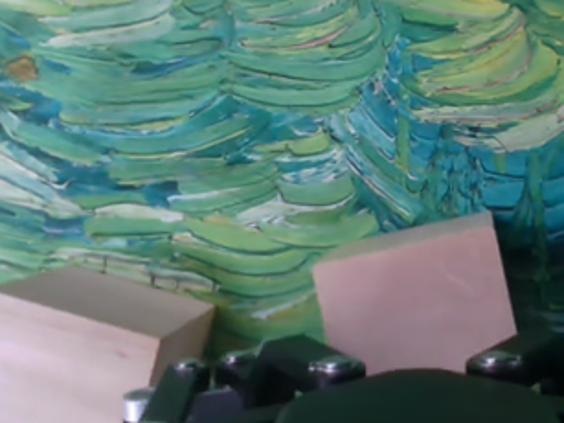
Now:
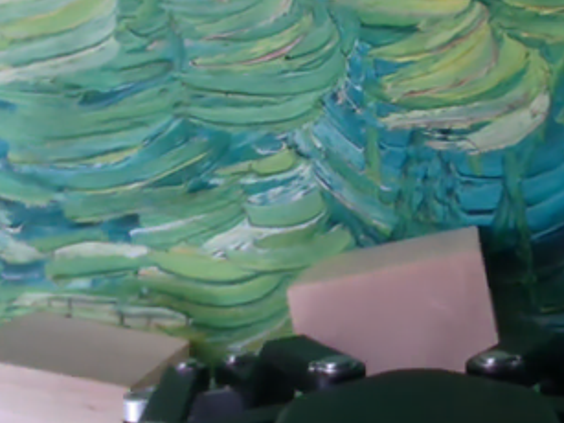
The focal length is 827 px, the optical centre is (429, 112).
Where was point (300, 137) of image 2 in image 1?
[335, 122]
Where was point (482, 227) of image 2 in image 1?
[499, 219]
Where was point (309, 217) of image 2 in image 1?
[338, 199]
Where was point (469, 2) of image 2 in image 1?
[507, 8]
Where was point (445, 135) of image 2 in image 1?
[474, 132]
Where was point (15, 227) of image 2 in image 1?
[61, 183]
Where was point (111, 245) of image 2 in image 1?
[149, 209]
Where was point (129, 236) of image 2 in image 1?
[167, 201]
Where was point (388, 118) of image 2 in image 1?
[421, 111]
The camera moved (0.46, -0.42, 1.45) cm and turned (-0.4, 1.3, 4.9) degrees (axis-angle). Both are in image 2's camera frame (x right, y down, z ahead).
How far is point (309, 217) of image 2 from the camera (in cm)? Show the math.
In image 1: (338, 199)
Lens distortion: small
With the camera's turn undone = (338, 199) rotated by (0.4, -1.3, -4.9) degrees = (327, 202)
Parallax in x = 327 - 309 = 18 px
Pixels from centre = 327 - 429 = -102 px
Depth = (focal length · move right - pixels from centre · move ahead) / parallax = (827 · 0.46 - (-102) · 1.45) / 18 = (380.42 - (-147.9)) / 18 = 528.32 / 18 = 29.4 cm
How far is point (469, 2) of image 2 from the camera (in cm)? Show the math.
In image 1: (507, 8)
Lens distortion: small
With the camera's turn undone = (507, 8) rotated by (0.4, -1.3, -4.9) degrees = (479, -3)
Parallax in x = 479 - 469 = 10 px
Pixels from centre = 479 - 429 = 50 px
Depth = (focal length · move right - pixels from centre · move ahead) / parallax = (827 · 0.46 - 50 · 1.45) / 10 = (380.42 - 72.5) / 10 = 307.92 / 10 = 30.8 cm
